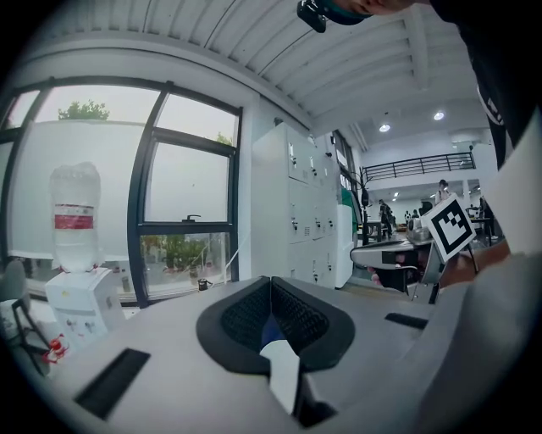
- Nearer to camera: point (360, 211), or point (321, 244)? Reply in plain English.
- Of the two, point (360, 211) and point (321, 244), the one nearest the camera is point (321, 244).
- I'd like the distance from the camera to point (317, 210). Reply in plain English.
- The distance from the camera to point (317, 210) comes out to 111.8 cm.
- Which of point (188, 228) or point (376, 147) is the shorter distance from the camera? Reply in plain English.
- Of point (188, 228) and point (376, 147), the shallower in depth is point (188, 228).
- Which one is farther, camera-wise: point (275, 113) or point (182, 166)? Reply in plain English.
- Comparing point (182, 166) and point (275, 113), the more distant object is point (275, 113).
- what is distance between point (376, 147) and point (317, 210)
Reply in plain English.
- As the crow flies, point (376, 147) to point (317, 210) is 789.5 cm.
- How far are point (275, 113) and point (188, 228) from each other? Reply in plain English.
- The vector from point (275, 113) to point (188, 228) has a length of 190.0 cm.
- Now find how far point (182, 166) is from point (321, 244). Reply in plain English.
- The vector from point (321, 244) to point (182, 166) has a length of 154.1 cm.
